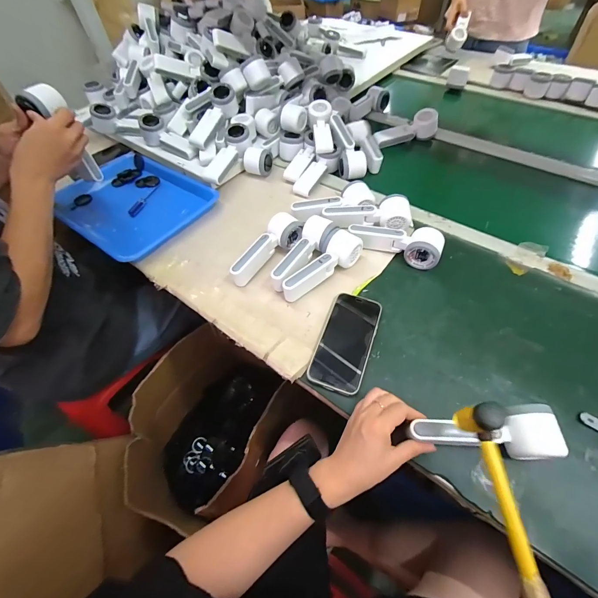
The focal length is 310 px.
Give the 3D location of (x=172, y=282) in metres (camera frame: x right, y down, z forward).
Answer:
(-0.231, -0.031, 0.565)

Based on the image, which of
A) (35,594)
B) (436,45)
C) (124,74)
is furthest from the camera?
(436,45)

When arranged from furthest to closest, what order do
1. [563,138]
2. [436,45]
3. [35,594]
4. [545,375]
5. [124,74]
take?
[436,45] → [563,138] → [124,74] → [35,594] → [545,375]

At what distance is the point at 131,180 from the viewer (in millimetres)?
767

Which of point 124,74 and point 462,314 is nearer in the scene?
point 462,314

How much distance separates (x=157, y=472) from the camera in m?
0.830

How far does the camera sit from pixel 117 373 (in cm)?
71.5

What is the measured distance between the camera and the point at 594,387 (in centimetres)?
42.0

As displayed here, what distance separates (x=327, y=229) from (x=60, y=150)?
0.454m

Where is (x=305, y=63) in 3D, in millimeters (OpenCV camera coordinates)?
(20, -760, 981)

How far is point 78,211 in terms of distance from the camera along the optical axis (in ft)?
2.340

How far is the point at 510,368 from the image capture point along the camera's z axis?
441mm

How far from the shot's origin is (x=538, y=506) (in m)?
0.348

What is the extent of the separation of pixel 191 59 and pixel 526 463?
1.131m

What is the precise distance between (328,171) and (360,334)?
0.446 meters

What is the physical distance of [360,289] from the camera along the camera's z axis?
1.750 feet

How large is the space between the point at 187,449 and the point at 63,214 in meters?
0.681

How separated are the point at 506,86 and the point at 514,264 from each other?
0.831m

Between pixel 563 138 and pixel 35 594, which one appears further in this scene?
pixel 563 138

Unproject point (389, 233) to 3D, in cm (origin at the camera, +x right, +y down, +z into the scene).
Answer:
(16.6, -12.1, 56.1)

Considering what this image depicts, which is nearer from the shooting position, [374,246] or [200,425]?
[374,246]

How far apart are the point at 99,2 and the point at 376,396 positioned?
262.1cm

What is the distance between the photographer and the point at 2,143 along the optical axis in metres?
0.560
